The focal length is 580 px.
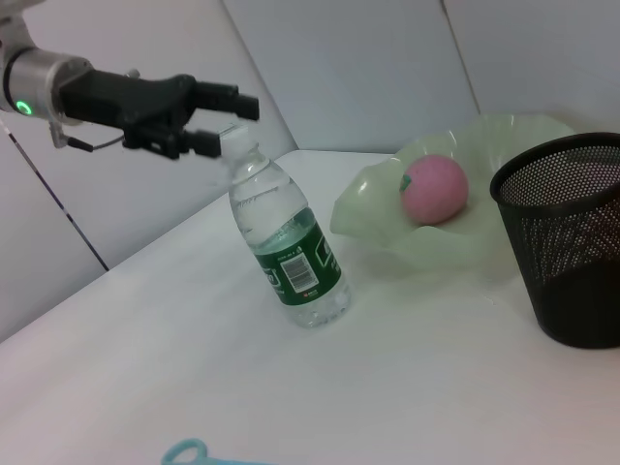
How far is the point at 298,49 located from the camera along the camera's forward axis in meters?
0.81

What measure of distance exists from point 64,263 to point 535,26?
69.7 cm

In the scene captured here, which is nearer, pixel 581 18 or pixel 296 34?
pixel 581 18

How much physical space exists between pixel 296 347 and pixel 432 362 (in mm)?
130

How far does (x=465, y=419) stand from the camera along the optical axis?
35.0 centimetres

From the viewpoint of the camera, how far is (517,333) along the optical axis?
0.39 metres

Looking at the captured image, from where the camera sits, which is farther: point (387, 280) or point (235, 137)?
point (387, 280)

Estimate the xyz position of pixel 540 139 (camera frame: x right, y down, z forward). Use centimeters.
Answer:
(19.7, -8.3, 52.1)

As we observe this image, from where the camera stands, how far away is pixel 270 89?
0.94 metres

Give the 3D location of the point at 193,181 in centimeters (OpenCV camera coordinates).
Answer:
(-19.7, -8.4, 93.7)

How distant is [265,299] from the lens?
23.04 inches

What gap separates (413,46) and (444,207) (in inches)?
8.18

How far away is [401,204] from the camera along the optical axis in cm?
56.7

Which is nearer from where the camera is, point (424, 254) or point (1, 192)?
point (424, 254)

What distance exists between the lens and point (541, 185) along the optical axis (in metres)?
0.38

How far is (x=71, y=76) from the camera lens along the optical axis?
49.7 cm

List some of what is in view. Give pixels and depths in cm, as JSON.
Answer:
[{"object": "bottle", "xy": [289, 247], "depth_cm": 46.2}]

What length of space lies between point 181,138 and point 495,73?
0.31 meters
